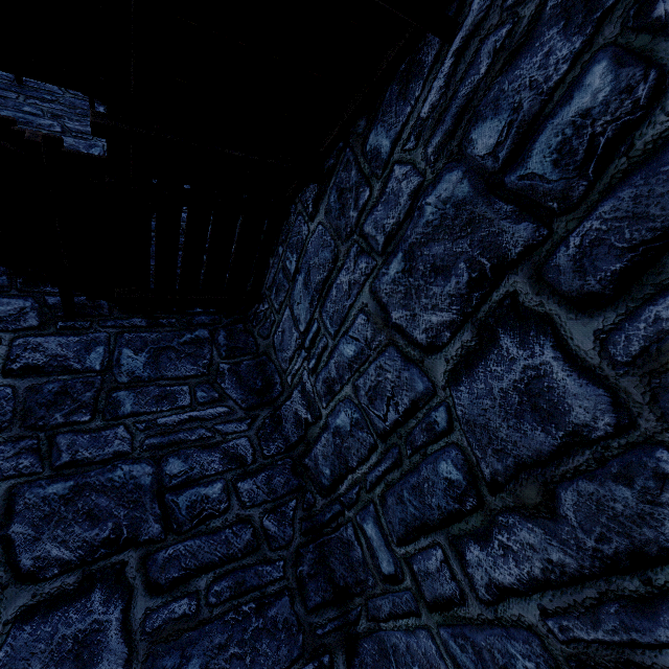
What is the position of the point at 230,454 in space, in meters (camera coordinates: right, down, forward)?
(-1.16, 1.34, 3.74)

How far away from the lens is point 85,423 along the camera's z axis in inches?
133

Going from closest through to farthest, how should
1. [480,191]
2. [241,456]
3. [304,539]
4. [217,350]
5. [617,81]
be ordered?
1. [617,81]
2. [480,191]
3. [304,539]
4. [241,456]
5. [217,350]

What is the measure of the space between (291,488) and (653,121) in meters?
3.84

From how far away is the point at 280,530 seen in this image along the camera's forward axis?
343cm

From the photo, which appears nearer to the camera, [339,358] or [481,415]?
[481,415]

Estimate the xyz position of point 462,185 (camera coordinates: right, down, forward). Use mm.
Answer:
(730, -849, 1906)

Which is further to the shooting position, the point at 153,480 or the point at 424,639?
the point at 153,480

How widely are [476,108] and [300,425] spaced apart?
3280mm

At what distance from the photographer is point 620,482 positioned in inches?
53.6

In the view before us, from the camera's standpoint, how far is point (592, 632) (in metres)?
1.47

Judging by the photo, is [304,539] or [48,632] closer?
[48,632]

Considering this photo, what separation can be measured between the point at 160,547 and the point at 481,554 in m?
2.69

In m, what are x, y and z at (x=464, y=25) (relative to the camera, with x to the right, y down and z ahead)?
(0.72, -1.70, 1.84)

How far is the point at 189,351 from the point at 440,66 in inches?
156

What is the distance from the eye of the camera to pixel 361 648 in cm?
288

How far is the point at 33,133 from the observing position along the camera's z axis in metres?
2.76

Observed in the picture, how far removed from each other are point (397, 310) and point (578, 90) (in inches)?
56.5

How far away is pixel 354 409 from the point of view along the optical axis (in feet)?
9.60

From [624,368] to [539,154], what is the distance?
1.02m

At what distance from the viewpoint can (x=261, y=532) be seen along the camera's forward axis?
3350 mm

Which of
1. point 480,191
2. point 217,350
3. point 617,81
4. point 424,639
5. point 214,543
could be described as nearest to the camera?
point 617,81

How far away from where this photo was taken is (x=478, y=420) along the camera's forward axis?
6.23 ft
